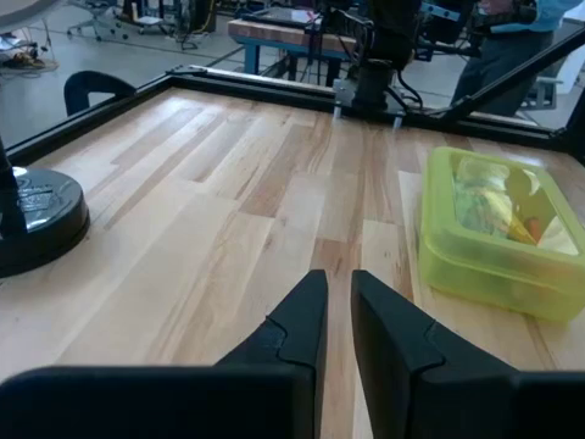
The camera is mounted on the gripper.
The range from the camera to the point at [49, 176] is 0.360 metres.
distance from the point at [450, 183] to the point at [100, 60] is roughly 4.737 metres
Of the point at [523, 270] and the point at [3, 48], the camera is farther from the point at [3, 48].
Going straight from the point at [3, 48] to the point at [328, 205] covers 4.309 metres.
